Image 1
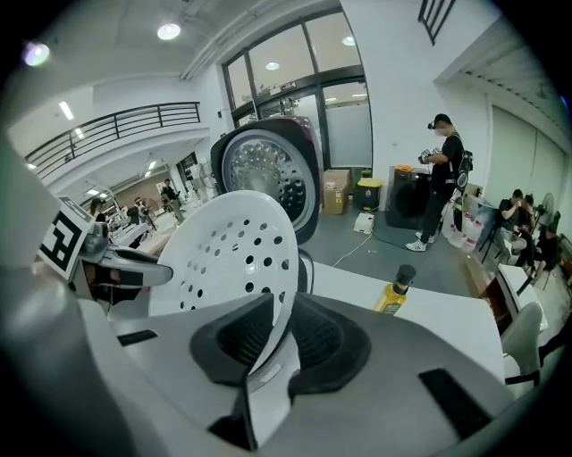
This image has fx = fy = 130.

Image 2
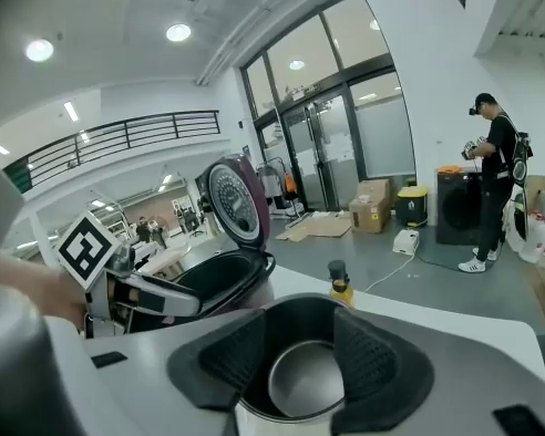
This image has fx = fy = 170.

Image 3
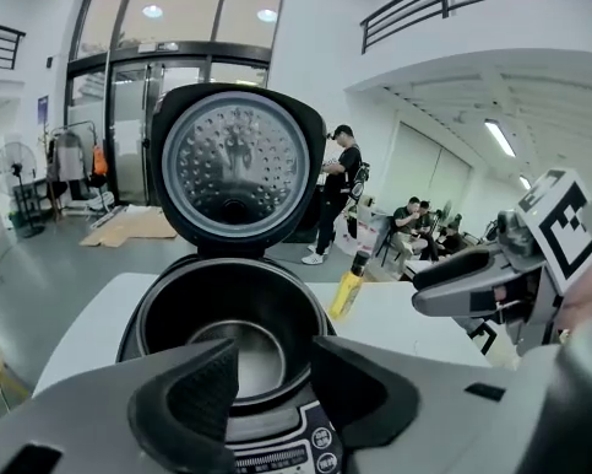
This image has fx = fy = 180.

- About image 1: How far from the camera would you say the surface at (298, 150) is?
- Approximately 186 millimetres.
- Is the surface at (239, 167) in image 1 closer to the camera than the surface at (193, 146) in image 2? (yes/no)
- Yes.
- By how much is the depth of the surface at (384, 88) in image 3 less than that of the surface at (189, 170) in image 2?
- 3077 millimetres.
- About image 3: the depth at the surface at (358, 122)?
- Approximately 2799 millimetres.
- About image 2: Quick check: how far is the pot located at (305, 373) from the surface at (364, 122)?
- Approximately 3301 millimetres.
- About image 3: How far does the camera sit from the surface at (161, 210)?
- Approximately 2561 millimetres.
